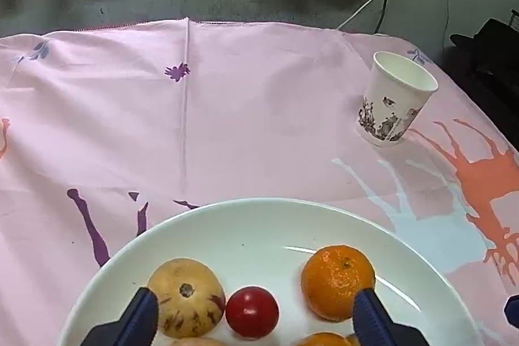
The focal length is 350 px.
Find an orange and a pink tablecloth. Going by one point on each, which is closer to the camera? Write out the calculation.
Orange: pixel (338, 281), depth ≈ 19.3 cm
Pink tablecloth: pixel (197, 136), depth ≈ 31.9 cm
Compare the depths: 19.3 < 31.9
Closer to the camera: orange
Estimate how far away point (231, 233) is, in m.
0.226
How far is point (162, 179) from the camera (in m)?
0.280
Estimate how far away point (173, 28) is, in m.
0.447
